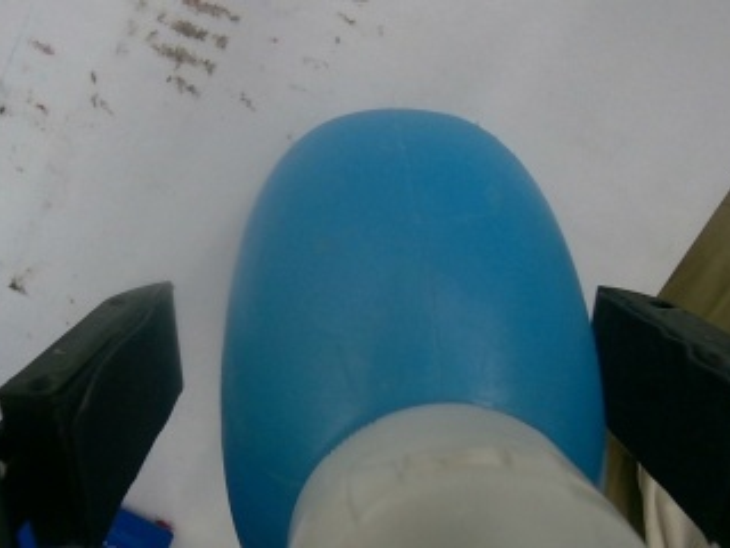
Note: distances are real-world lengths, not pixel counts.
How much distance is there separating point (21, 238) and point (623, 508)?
43.3cm

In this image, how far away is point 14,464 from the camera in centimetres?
6.0

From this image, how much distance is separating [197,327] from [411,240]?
0.16 metres

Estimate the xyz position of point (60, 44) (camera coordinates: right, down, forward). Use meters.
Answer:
(-0.127, -0.096, 0.195)

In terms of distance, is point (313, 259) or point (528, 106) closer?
point (313, 259)

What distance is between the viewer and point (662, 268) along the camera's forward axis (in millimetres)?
235

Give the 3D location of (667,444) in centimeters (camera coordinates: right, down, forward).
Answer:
(4.8, 2.7, 8.2)

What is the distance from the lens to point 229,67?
203 millimetres

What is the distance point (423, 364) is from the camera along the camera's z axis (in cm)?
7.2

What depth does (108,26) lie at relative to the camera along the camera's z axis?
0.20 m

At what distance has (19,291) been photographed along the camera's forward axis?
211mm

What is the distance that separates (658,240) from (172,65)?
227 mm

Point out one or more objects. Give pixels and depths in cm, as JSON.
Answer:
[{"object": "blue bottle", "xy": [407, 309], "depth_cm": 7.7}]

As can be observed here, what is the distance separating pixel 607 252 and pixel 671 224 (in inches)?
1.21

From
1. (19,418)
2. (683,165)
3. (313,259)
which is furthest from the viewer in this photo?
(683,165)

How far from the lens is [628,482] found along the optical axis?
1.270ft

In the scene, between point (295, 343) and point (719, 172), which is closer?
point (295, 343)

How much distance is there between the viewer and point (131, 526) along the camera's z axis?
0.22 meters
